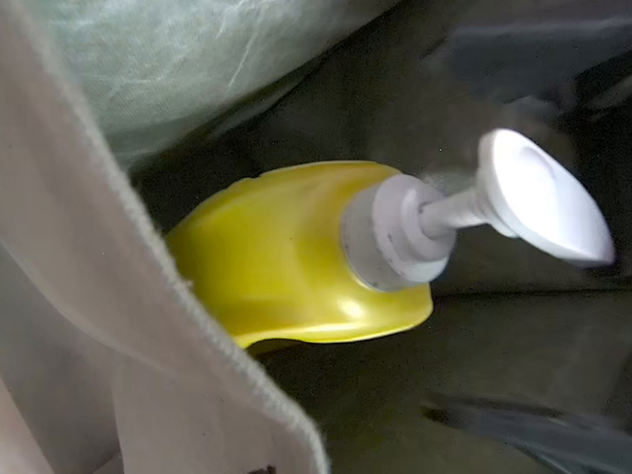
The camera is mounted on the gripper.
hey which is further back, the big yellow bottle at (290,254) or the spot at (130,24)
The more distant is the big yellow bottle at (290,254).
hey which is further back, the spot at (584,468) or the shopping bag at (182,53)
The more distant is the shopping bag at (182,53).
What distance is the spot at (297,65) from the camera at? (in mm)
It's 222 mm away.
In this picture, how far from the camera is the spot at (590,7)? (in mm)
Somewhere near 127 mm.
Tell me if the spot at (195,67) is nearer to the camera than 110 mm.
No.
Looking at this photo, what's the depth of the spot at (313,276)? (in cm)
I'd estimate 17.7 cm.
